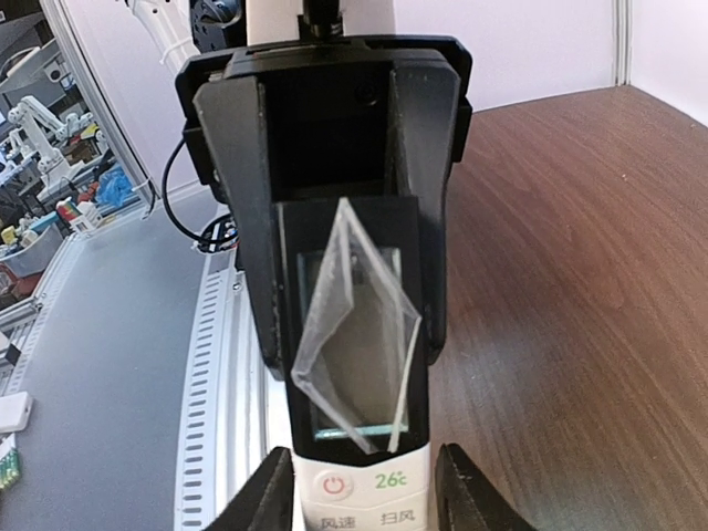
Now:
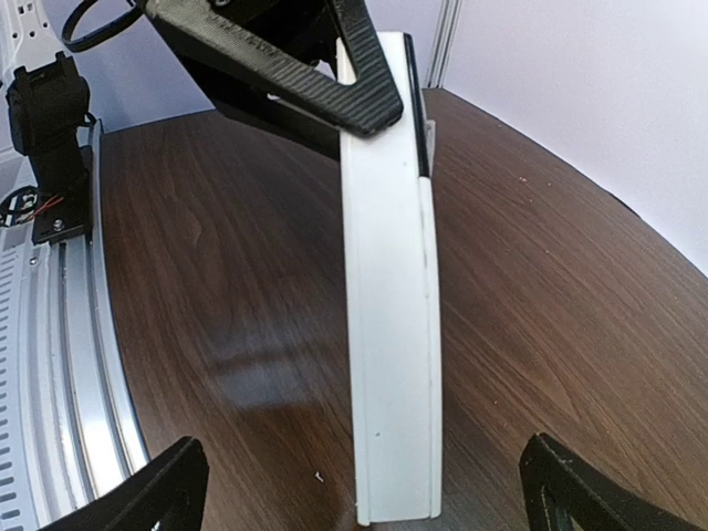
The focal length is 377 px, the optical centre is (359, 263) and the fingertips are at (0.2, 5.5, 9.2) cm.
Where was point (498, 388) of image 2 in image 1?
[660, 444]
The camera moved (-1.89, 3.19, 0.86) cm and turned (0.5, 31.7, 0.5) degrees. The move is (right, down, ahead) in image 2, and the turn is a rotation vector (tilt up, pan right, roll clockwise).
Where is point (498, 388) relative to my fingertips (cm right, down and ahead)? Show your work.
Same point in image 1: (660, 444)
Lens distortion: too large to triangulate
Estimated depth ≈ 25.3 cm
Right of the camera ≈ 10.2 cm
Down from the camera ≈ 9.2 cm
Offset = (right, down, depth) − fingertips = (10.2, 9.2, 25.3) − (0.2, 5.5, 9.2) = (10.0, 3.7, 16.1) cm
Would the fingertips close on that exact spot? no
